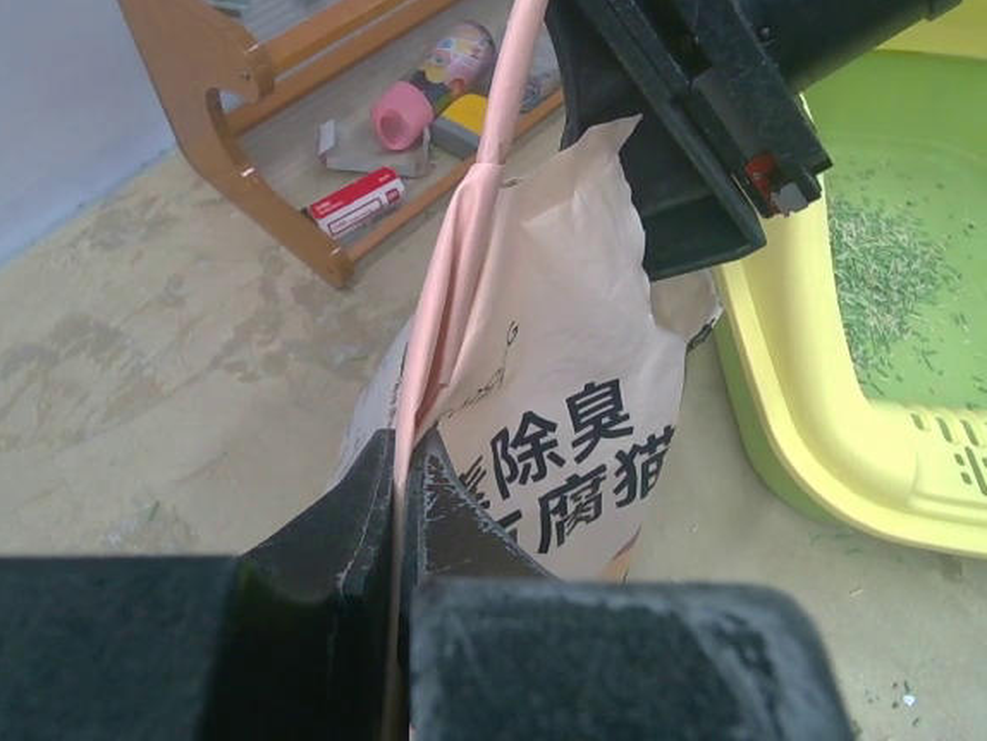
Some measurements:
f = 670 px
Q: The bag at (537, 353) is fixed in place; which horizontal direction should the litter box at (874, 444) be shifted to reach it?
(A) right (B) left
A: B
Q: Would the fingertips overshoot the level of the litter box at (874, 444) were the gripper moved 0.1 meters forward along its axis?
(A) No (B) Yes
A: B
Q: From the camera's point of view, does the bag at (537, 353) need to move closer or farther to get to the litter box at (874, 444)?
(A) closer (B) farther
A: B
